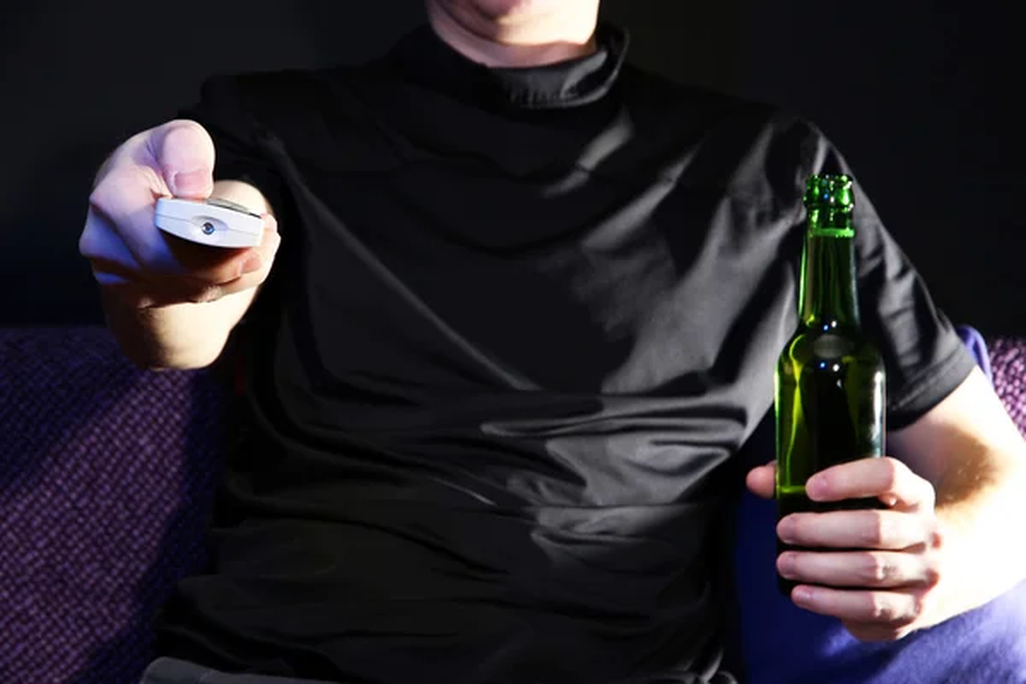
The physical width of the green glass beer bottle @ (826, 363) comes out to 5.2 centimeters.
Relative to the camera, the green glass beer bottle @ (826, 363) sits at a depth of 109.3 centimeters.
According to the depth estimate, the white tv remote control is 96.2 centimeters from the camera.
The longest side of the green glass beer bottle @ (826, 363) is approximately 22.3 centimeters.
